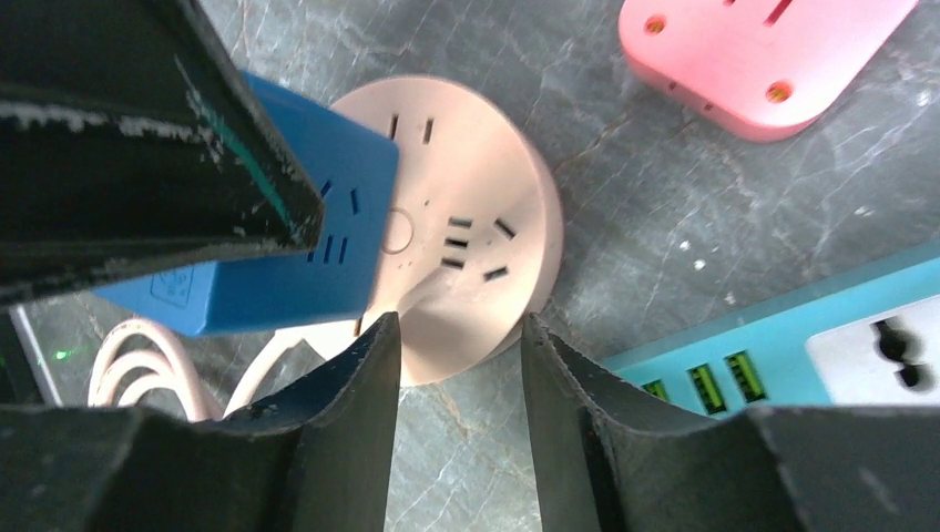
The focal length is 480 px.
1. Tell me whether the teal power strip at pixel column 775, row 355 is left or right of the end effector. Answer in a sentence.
The teal power strip at pixel column 775, row 355 is positioned to the gripper's right.
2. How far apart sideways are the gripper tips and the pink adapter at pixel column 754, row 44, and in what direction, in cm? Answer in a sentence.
The TCP must translate sideways to align with the pink adapter at pixel column 754, row 44, by 8.1 cm right.
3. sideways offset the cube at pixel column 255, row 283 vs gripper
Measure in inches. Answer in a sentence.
Centering the tool tip on the cube at pixel column 255, row 283 calls for a sideways translation of 1.9 in left.
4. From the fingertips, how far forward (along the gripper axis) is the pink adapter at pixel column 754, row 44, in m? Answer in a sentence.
The fingertips would draw even with the pink adapter at pixel column 754, row 44 after a forward move of 0.050 m.
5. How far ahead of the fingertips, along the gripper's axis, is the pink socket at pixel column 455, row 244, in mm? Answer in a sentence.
The along-axis distance from the fingertips to the pink socket at pixel column 455, row 244 works out to 16 mm.
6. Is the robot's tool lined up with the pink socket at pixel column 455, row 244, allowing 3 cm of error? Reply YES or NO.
YES
